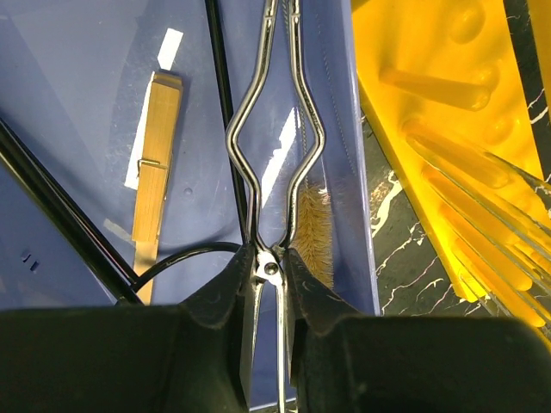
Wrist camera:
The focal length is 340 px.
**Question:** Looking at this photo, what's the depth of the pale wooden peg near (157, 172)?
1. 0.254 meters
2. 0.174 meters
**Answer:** 2. 0.174 meters

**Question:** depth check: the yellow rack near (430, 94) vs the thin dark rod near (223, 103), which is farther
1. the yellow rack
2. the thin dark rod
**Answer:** 2. the thin dark rod

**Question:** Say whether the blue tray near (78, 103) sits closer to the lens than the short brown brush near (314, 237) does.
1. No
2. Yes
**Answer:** 2. Yes

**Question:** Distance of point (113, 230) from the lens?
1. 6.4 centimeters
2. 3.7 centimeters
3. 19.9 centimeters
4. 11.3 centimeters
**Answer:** 3. 19.9 centimeters

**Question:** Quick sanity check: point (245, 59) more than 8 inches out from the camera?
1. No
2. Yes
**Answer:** 1. No

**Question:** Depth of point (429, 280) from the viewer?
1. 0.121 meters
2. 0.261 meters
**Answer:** 2. 0.261 meters

